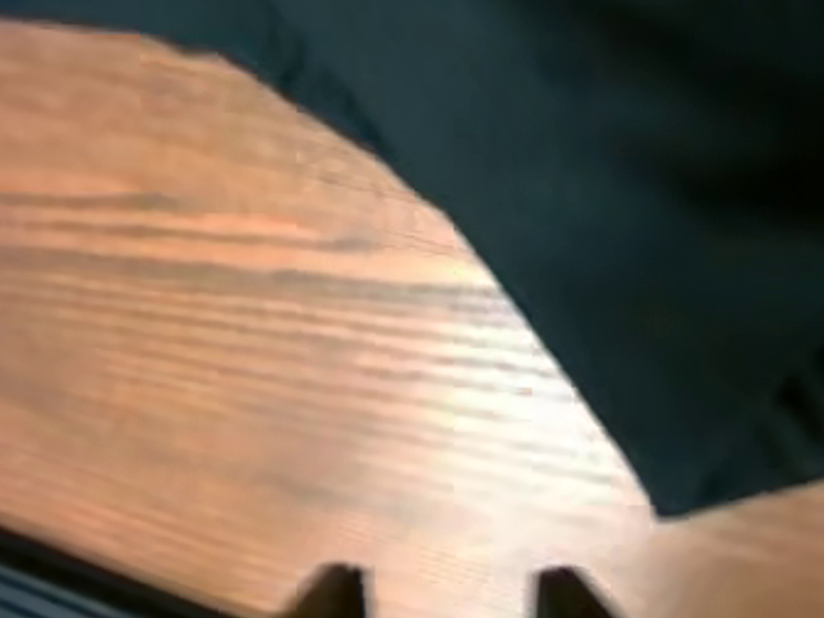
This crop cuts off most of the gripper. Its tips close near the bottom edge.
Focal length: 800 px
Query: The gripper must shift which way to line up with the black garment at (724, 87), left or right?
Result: To bring the tool in line with the black garment at (724, 87), nudge it right.
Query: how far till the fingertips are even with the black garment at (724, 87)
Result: The black garment at (724, 87) lies ahead of the gripper tips, along the gripper axis, by 129 mm.
